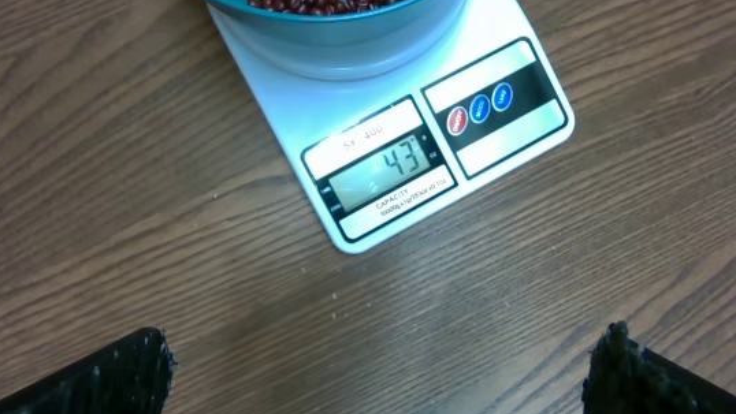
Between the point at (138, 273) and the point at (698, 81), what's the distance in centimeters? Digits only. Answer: 34.8
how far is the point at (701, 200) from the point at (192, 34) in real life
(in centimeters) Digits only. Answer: 31.6
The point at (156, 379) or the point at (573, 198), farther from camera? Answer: point at (573, 198)
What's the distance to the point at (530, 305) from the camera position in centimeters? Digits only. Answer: 25.0
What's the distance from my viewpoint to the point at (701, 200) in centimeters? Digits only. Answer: 25.5
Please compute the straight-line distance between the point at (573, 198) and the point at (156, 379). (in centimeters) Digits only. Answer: 23.3
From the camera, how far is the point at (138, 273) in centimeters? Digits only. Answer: 24.9
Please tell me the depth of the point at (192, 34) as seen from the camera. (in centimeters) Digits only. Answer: 25.8
